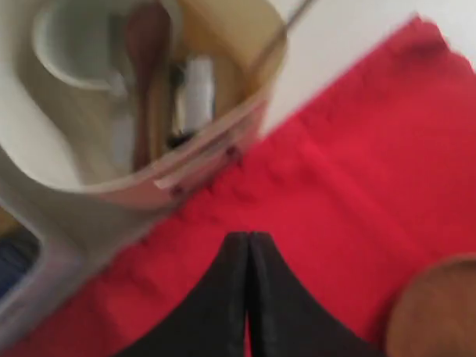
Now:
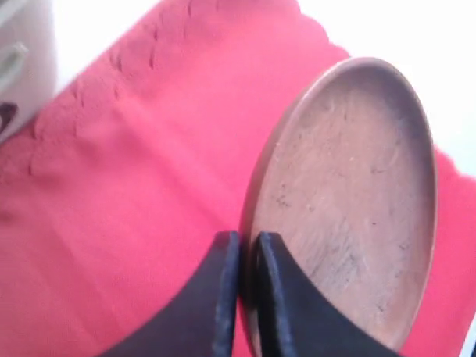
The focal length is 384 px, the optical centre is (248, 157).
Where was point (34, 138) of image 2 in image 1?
[241, 168]
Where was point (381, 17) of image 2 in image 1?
out of view
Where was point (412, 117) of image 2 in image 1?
out of view
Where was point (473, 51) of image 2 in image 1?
out of view
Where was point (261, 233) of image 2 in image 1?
moved
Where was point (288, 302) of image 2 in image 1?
on the gripper
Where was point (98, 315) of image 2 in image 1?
hidden
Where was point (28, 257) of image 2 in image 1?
hidden
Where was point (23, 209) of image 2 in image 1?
[228, 217]
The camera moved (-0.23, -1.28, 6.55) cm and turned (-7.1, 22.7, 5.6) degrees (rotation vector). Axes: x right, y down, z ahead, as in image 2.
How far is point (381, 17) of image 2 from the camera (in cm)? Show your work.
Match in image 1: out of view, so can't triangulate
Estimated depth ≈ 38.8 cm
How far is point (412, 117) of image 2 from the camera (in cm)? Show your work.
Match in image 1: out of view, so can't triangulate
Estimated depth ≈ 19.2 cm
